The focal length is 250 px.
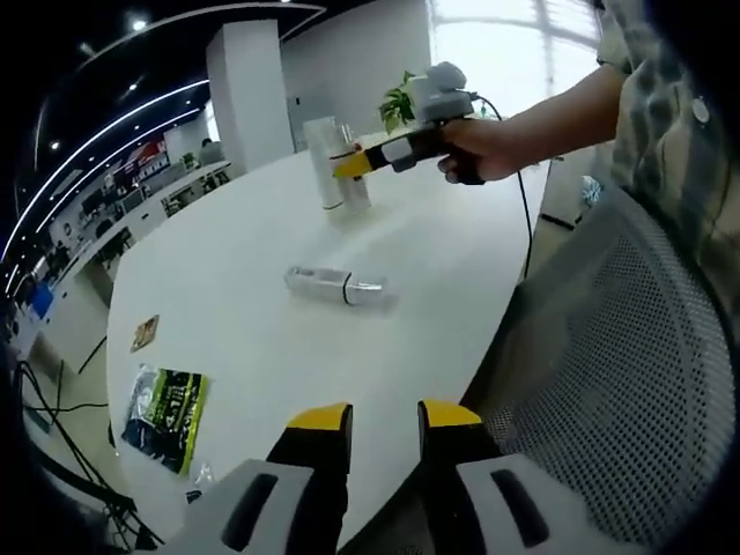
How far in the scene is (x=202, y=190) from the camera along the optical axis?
3.106 meters

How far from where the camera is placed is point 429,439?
0.245 feet

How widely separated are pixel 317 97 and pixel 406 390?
3549 mm

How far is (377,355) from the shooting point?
0.716 ft

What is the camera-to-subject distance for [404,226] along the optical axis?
38.6 centimetres

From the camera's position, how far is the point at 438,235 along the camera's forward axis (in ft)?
1.177

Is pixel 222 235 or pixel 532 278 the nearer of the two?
pixel 532 278

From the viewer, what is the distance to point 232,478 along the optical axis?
4.6cm

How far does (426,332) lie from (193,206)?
991 millimetres

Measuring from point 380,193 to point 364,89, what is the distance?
2.677m

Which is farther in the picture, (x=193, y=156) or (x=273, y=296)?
(x=193, y=156)

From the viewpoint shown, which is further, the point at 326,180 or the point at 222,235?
the point at 222,235

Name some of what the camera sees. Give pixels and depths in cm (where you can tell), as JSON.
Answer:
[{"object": "green packet", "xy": [168, 412]}, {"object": "small card", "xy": [145, 333]}, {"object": "grey mesh chair", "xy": [624, 347]}, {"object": "white table", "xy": [231, 265], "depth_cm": 35.1}, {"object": "clear bottle", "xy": [335, 283]}]

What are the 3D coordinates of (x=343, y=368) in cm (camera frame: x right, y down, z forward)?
(-3.4, 6.8, 21.0)

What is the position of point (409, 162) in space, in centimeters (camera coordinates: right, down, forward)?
(3.2, -14.7, 24.8)

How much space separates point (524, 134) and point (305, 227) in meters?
0.371

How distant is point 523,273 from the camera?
0.293 meters

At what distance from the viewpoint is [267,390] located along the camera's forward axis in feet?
0.638
